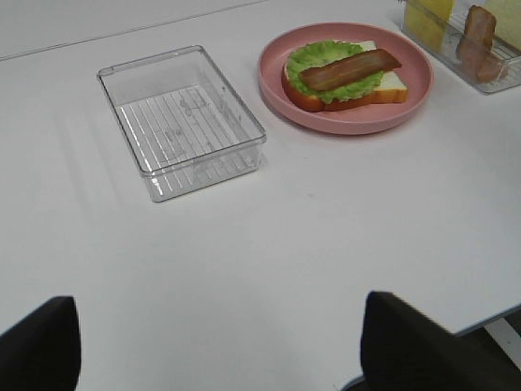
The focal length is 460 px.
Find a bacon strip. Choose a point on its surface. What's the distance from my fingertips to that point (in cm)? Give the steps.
Where the fingertips would meet: pixel (219, 326), depth ≈ 12.1 cm
Bacon strip: pixel (350, 69), depth ≈ 55.7 cm
Ahead = object depth − fingertip depth = 55.7 − 12.1 = 43.6 cm
Right of the fingertips ≈ 15.8 cm
Down from the fingertips ≈ -19.3 cm
Straight-line distance = √(ahead² + right² + down²) = √(43.6² + 15.8² + (-19.3)²) = 50.2 cm
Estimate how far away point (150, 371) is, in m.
0.36
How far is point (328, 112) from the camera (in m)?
0.55
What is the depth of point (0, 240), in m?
0.45
